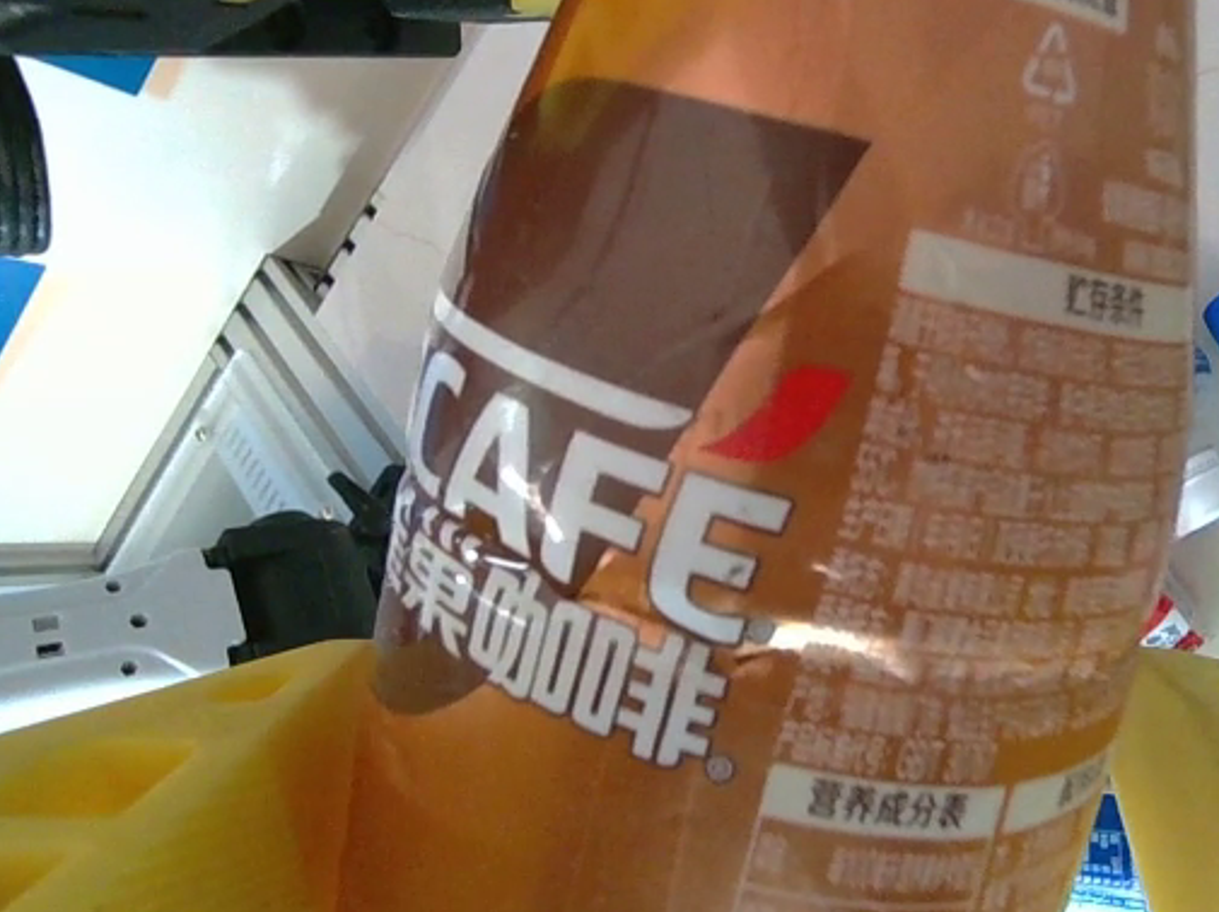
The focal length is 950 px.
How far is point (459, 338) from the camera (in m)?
0.06
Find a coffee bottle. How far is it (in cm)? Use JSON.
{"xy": [821, 375], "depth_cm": 5.4}
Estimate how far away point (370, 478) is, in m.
0.58
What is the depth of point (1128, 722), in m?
0.09
